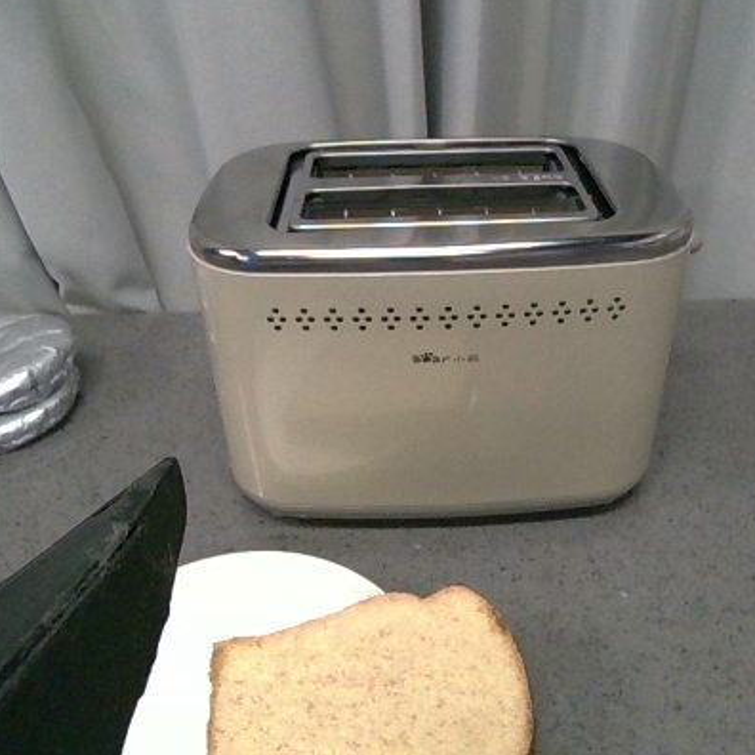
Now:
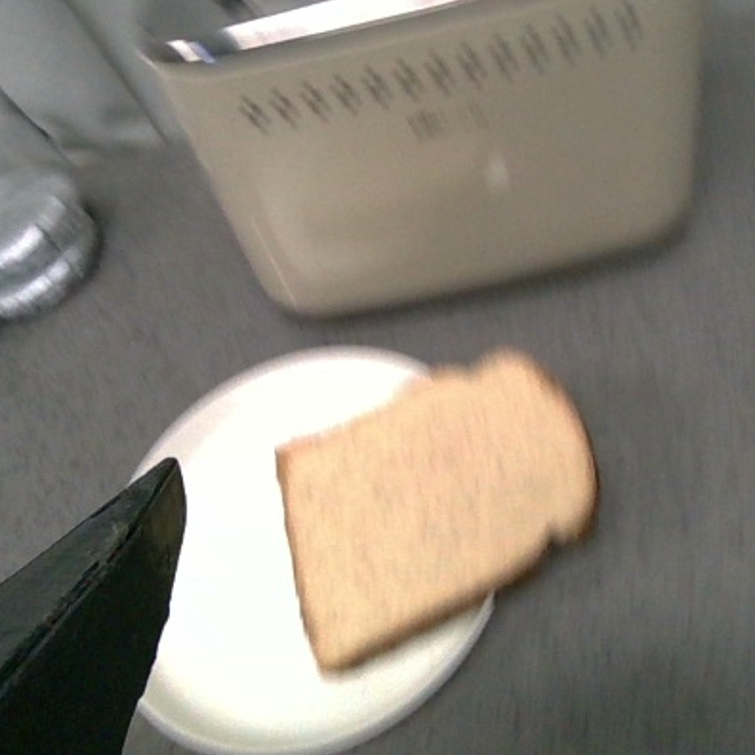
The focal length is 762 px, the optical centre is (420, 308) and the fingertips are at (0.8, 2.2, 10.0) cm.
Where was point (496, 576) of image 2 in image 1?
out of view
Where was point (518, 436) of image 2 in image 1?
[461, 675]
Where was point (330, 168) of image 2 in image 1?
[329, 379]
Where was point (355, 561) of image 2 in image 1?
out of view
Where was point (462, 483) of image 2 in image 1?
[398, 713]
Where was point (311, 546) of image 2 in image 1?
[230, 753]
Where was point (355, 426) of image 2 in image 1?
[300, 635]
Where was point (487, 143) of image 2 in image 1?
[473, 386]
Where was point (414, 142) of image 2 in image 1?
[409, 372]
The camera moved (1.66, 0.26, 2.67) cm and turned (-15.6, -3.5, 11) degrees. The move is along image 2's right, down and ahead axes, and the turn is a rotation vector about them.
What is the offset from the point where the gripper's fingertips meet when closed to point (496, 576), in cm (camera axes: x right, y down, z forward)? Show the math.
Same point in image 1: out of view, so can't triangulate
Estimated depth ≈ 28.6 cm
Right of the camera = (x - centre x) × depth / focal length = (496 - 420) × 28.6 / 762 = 2.9 cm
Down from the camera = (y - centre y) × depth / focal length = (576 - 308) × 28.6 / 762 = 10.1 cm
From the fingertips = (right, down, depth) - fingertips = (2.9, 10.1, 28.6) - (0.8, 2.2, 10.0) = (2.1, 7.9, 18.6) cm
Between the fingers? no
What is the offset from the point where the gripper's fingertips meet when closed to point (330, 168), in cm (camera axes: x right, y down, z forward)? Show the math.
Same point in image 1: (329, 379)
Lens distortion: small
Corrected for the turn = (329, 379) rotated by (15.6, 3.5, -11) degrees = (371, 183)
Shift in x = 371 - 330 = 41 px
Pixels from centre = 371 - 420 = -49 px
Depth = (focal length × move right - pixels from centre × move ahead) / shift = (762 × 1.66 - (-49) × 2.67) / 41 = (1264.92 - (-130.83)) / 41 = 1395.75 / 41 = 34.0 cm
Right of the camera = (x - centre x) × depth / focal length = (330 - 420) × 34.0 / 762 = -4.0 cm
Down from the camera = (y - centre y) × depth / focal length = (168 - 308) × 34.0 / 762 = -6.2 cm
From the fingertips = (right, down, depth) - fingertips = (-4.0, -6.2, 34.0) - (0.8, 2.2, 10.0) = (-4.8, -8.4, 24.0) cm
Between the fingers? no
